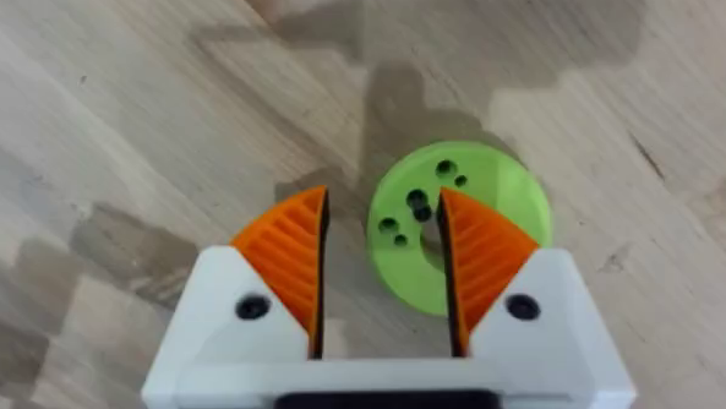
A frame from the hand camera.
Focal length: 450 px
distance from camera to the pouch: can't see any pouch
